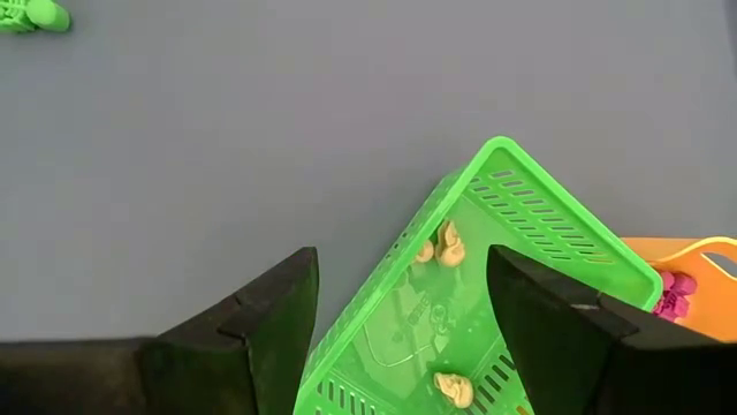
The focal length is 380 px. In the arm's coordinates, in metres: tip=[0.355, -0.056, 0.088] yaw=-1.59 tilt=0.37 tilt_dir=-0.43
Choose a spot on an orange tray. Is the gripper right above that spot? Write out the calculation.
Orange tray: at (671, 254)
Going straight down, the gripper lands at: (359, 239)
Offset right in the picture: about 0.138 m
Offset up in the picture: about -0.003 m
Picture right, in the arm's axes = (cos(yaw), sin(yaw)) = (cos(-1.59), sin(-1.59)) = (-0.019, -1.000)
Picture up, in the arm's axes = (-sin(yaw), cos(yaw)) = (1.000, -0.019)
Move = offset right * picture right + offset up * picture up = 0.138 * (-0.019, -1.000) + (-0.003) * (1.000, -0.019) = (-0.006, -0.138) m
New position = tip + move = (0.355, -0.056) + (-0.006, -0.138) = (0.349, -0.194) m
Distance to move = sqrt((-0.006)^2 + (-0.138)^2) = 0.138 m
Lined up (within 0.02 m)? 0.138 >= 0.02, so no
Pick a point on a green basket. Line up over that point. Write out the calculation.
Green basket: at (416, 329)
Going straight down, the gripper lands at: (359, 239)
Offset right in the picture: about 0.032 m
Offset up in the picture: about -0.049 m
Picture right, in the arm's axes = (cos(yaw), sin(yaw)) = (cos(-1.59), sin(-1.59)) = (-0.019, -1.000)
Picture up, in the arm's axes = (-sin(yaw), cos(yaw)) = (1.000, -0.019)
Move = offset right * picture right + offset up * picture up = 0.032 * (-0.019, -1.000) + (-0.049) * (1.000, -0.019) = (-0.050, -0.031) m
New position = tip + move = (0.355, -0.056) + (-0.050, -0.031) = (0.305, -0.087) m
Distance to move = sqrt((-0.050)^2 + (-0.031)^2) = 0.059 m
Lined up before the move (within 0.02 m)? 0.059 >= 0.02, so no
